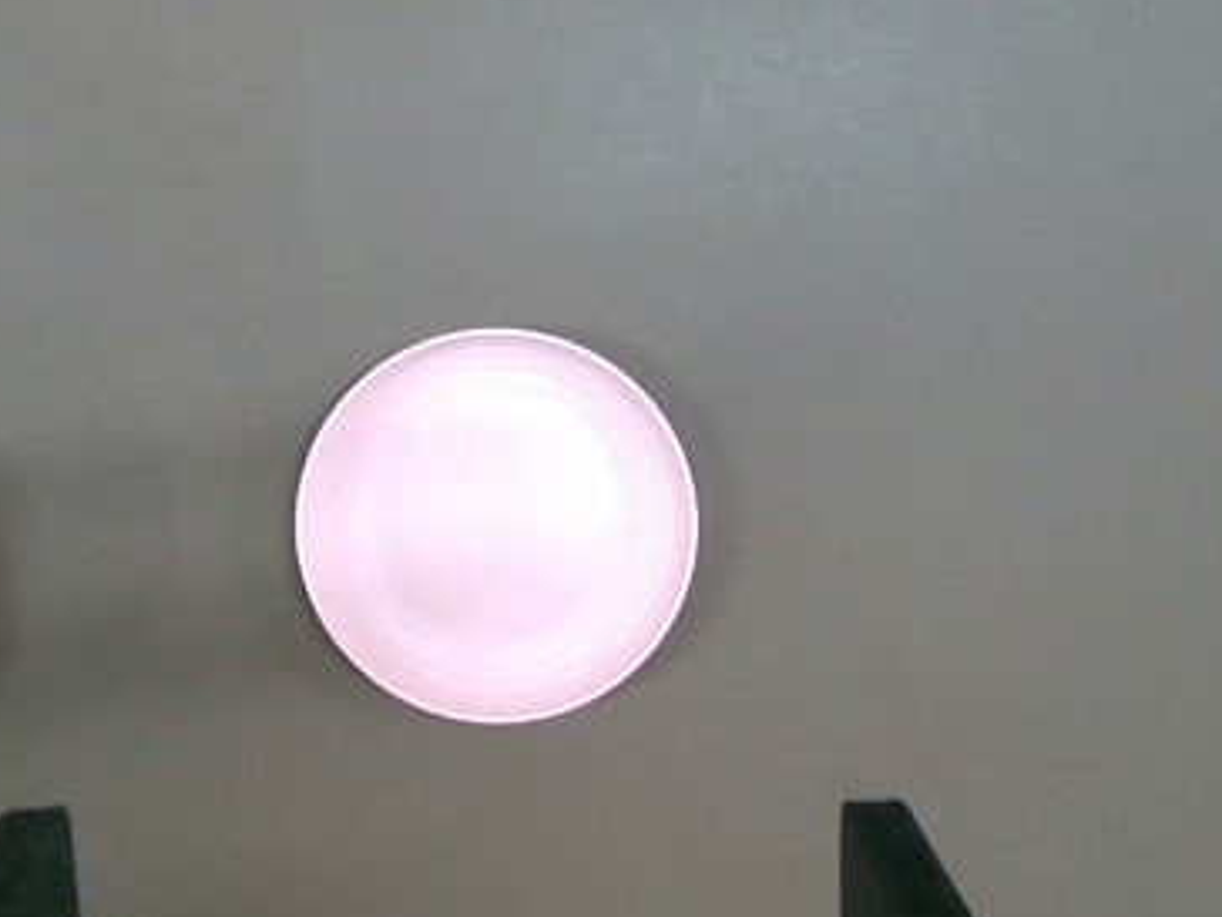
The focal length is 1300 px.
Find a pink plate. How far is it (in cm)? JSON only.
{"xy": [495, 492], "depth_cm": 65.7}
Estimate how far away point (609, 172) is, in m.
0.651
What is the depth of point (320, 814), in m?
0.680
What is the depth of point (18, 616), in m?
0.672
